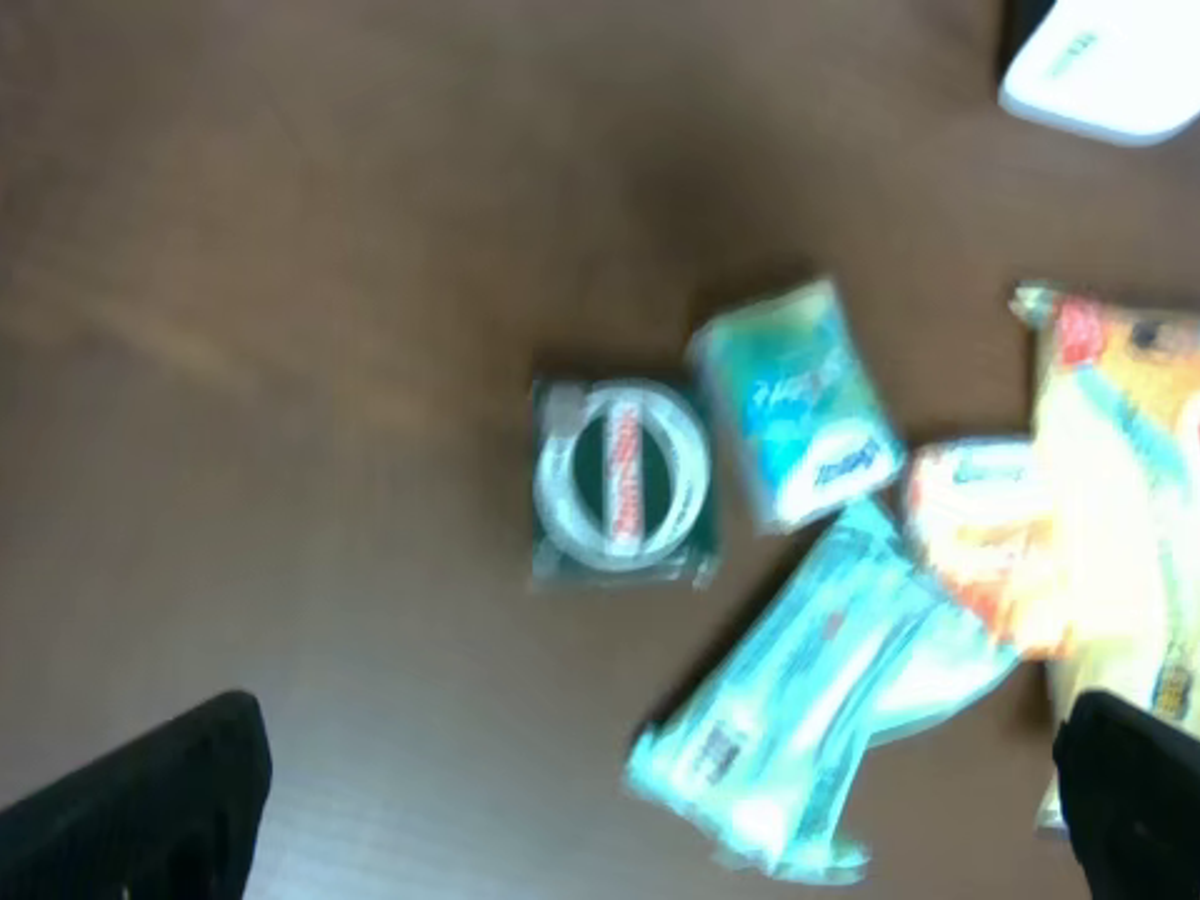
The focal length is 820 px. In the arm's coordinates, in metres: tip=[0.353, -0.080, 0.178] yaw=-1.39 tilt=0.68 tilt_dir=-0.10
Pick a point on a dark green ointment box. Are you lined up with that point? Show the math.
Dark green ointment box: at (621, 486)
Spot straight below the gripper: (532, 652)
Offset right in the picture: about 0.024 m
Offset up in the picture: about 0.054 m
Picture right, in the arm's axes = (cos(yaw), sin(yaw)) = (cos(-1.39), sin(-1.39)) = (0.180, -0.984)
Picture up, in the arm's axes = (-sin(yaw), cos(yaw)) = (0.984, 0.180)
Move = offset right * picture right + offset up * picture up = 0.024 * (0.180, -0.984) + 0.054 * (0.984, 0.180) = (0.057, -0.014) m
Goal = tip + move = (0.353, -0.080) + (0.057, -0.014) = (0.410, -0.094) m
Distance to move = sqrt(0.057^2 + (-0.014)^2) = 0.059 m
Lined up (within 0.02 m)? 0.059 >= 0.02, so no
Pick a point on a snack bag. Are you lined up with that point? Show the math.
Snack bag: at (778, 361)
Spot straight below the gripper: (532, 652)
Offset right in the picture: about 0.075 m
Offset up in the picture: about 0.096 m
Picture right, in the arm's axes = (cos(yaw), sin(yaw)) = (cos(-1.39), sin(-1.39)) = (0.180, -0.984)
Picture up, in the arm's axes = (-sin(yaw), cos(yaw)) = (0.984, 0.180)
Move = offset right * picture right + offset up * picture up = 0.075 * (0.180, -0.984) + 0.096 * (0.984, 0.180) = (0.108, -0.057) m
Goal = tip + move = (0.353, -0.080) + (0.108, -0.057) = (0.461, -0.137) m
Distance to move = sqrt(0.108^2 + (-0.057)^2) = 0.122 m
Lined up (within 0.02 m)? 0.122 >= 0.02, so no
